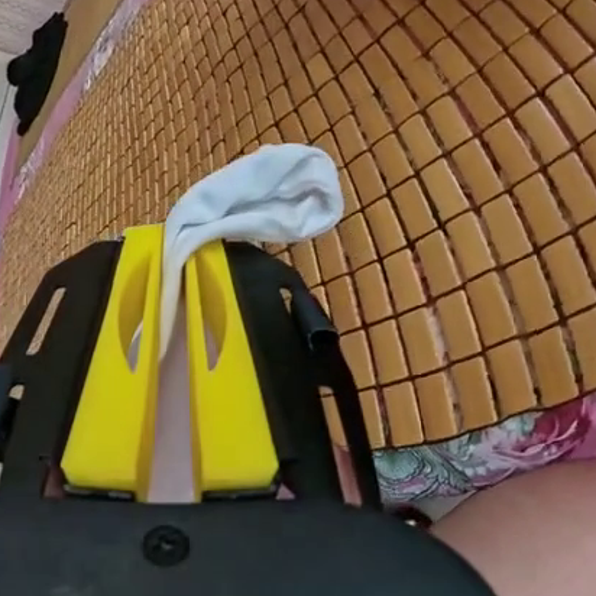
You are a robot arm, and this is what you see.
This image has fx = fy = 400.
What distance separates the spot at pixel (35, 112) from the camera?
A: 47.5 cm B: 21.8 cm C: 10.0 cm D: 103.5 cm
D
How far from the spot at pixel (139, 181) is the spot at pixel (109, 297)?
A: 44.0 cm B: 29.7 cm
A
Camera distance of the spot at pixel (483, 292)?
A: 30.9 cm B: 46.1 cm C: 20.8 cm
C
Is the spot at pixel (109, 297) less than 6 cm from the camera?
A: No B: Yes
A
